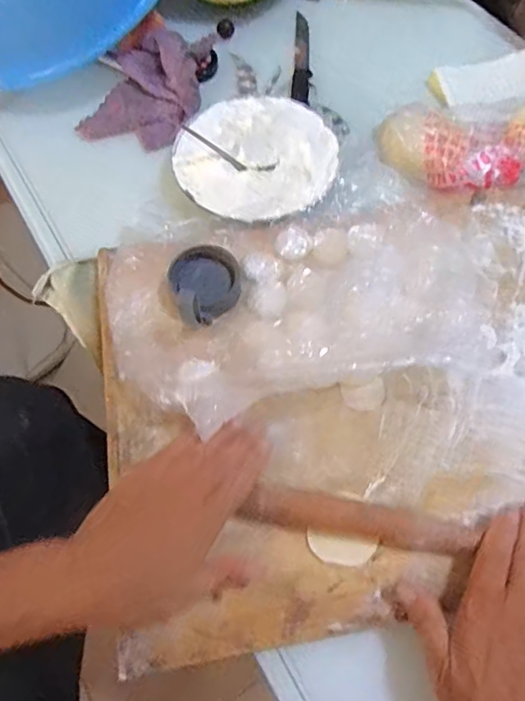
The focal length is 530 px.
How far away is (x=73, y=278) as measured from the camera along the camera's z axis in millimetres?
588

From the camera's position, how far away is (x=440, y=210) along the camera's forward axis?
1.889 ft

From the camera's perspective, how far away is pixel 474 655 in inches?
13.83

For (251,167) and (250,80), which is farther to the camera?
(250,80)

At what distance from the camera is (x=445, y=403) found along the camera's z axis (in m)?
0.482

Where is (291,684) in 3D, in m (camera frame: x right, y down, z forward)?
(0.023, 0.268, 0.429)

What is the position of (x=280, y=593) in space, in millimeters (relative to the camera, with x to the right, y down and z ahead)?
(14, 192, 422)

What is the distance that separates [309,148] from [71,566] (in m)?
0.492

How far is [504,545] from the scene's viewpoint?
0.394 metres

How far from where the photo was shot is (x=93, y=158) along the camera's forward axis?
69.4 centimetres

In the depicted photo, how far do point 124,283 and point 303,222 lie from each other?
0.200 meters

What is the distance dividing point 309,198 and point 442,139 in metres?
0.171

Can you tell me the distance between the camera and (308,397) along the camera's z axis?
486mm

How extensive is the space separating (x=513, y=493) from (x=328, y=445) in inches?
6.22

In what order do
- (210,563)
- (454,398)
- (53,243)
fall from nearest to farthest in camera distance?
1. (210,563)
2. (454,398)
3. (53,243)

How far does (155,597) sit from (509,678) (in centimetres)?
23.3

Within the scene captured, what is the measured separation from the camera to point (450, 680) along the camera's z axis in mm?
358

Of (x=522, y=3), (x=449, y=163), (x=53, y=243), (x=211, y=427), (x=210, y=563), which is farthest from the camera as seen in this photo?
(x=522, y=3)

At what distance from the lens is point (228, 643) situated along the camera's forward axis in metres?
0.408

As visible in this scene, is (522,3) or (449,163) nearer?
(449,163)

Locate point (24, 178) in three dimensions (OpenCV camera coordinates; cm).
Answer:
(-31.1, -22.4, 68.5)

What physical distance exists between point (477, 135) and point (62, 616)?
0.620 meters

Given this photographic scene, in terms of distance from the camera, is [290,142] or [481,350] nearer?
[481,350]
